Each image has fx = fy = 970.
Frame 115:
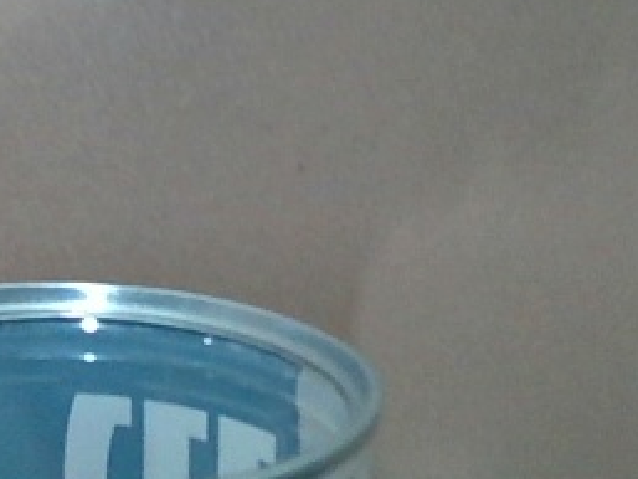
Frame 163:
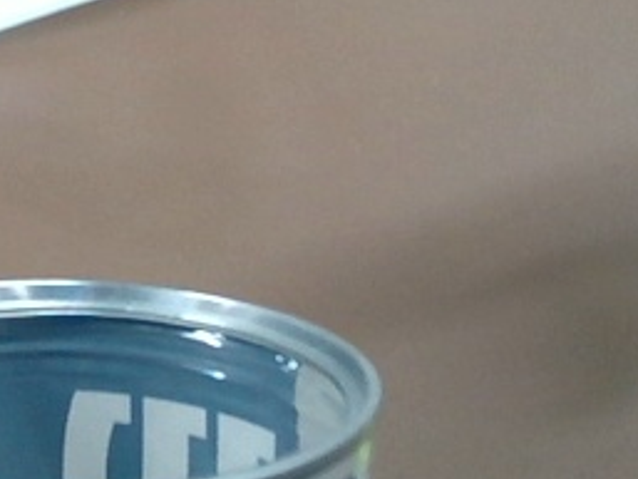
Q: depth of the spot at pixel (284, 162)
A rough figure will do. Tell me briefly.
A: The depth is 50 cm.
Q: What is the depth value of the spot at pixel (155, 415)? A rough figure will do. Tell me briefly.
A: About 15 cm.
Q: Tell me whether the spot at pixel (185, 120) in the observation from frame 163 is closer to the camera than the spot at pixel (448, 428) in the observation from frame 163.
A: nope
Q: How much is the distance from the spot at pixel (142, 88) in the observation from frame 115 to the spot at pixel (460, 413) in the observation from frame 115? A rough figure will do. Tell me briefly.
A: roughly 9 cm
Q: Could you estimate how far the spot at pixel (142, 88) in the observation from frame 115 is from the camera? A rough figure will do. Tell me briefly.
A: It's roughly 18 cm from the lens.
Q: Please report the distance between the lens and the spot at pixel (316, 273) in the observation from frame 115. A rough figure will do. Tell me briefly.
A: Depth: 19 cm.
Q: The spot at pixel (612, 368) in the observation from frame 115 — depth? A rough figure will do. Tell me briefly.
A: It's roughly 20 cm from the lens.
